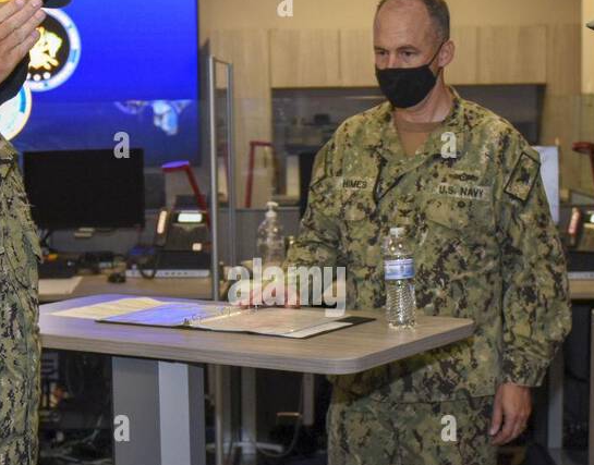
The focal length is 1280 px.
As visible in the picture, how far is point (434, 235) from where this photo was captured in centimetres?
288

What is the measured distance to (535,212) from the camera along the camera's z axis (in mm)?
2901

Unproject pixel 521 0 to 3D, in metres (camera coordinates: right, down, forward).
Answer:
(1.61, -1.66, 9.37)

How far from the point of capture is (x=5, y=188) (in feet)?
7.13

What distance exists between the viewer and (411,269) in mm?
2195

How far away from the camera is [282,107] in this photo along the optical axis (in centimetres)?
887

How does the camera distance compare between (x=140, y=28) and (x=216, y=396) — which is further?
(x=140, y=28)

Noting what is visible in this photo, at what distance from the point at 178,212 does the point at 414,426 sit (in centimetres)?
294

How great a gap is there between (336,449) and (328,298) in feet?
1.25

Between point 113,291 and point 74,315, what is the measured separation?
2.79 m

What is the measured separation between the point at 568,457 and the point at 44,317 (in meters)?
3.61

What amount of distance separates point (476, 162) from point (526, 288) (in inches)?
12.0

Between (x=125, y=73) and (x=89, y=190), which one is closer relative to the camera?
(x=89, y=190)

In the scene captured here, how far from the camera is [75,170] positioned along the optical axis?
5.66 meters

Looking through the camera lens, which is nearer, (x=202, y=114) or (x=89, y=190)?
(x=89, y=190)

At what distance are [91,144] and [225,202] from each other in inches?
143

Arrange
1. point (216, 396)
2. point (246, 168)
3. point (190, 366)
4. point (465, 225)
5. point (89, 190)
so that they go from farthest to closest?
point (246, 168)
point (89, 190)
point (216, 396)
point (465, 225)
point (190, 366)

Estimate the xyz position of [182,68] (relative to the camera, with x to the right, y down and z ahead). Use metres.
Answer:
(-0.79, -1.13, 8.95)

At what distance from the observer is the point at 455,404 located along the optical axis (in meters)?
2.81

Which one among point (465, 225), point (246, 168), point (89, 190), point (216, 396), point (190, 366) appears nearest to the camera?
point (190, 366)

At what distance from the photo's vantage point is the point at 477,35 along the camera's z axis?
9038 millimetres

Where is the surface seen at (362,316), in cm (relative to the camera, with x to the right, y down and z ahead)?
(11, 14, 218)

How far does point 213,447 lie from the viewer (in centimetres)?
524
